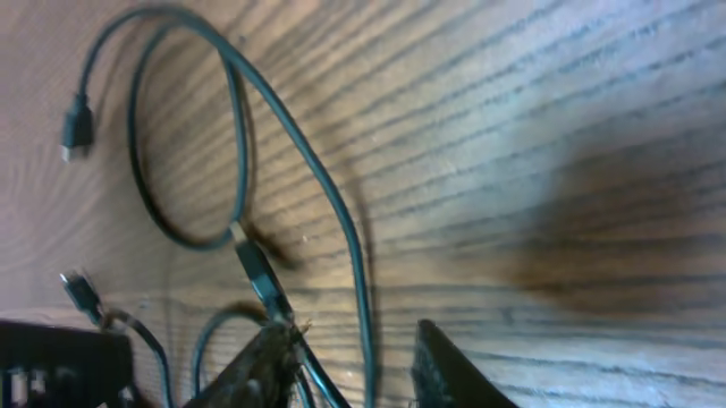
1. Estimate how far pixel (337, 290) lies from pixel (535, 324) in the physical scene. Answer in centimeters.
7.0 centimeters.
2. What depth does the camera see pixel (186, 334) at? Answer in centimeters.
20.4 centimeters.
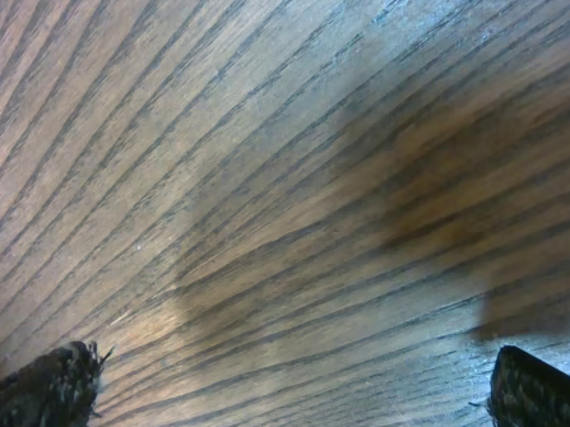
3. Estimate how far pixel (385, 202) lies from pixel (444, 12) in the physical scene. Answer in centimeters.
4.5 centimeters.
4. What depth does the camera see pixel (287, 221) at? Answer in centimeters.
11.4 centimeters.
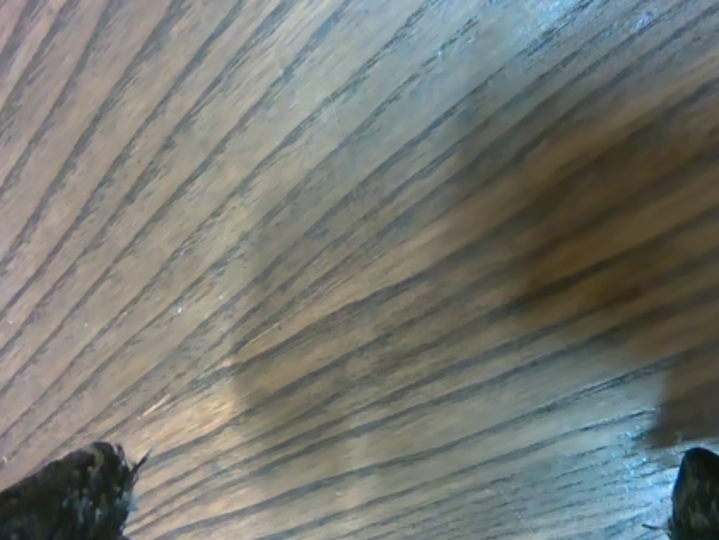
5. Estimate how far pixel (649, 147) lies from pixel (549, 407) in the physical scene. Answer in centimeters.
5.3 centimeters.
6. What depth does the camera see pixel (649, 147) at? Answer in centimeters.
8.8 centimeters.
